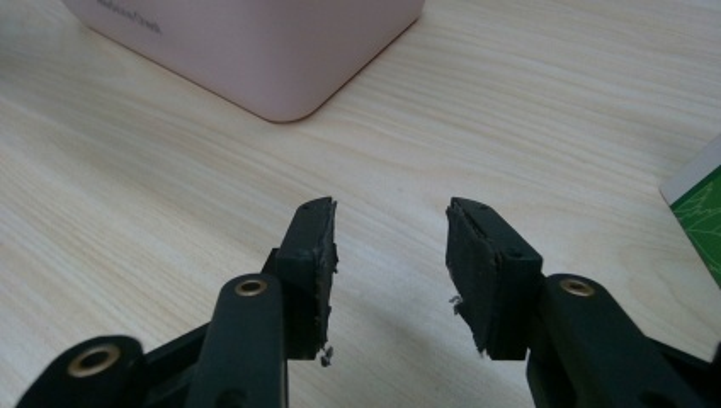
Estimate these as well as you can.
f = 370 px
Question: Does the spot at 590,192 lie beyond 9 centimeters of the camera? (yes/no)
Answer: Yes.

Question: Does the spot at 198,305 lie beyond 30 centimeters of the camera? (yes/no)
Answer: No.

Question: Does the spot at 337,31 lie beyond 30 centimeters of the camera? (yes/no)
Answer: No.

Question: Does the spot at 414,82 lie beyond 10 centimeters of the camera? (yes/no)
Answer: Yes.

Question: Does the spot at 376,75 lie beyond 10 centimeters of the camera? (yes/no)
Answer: Yes.

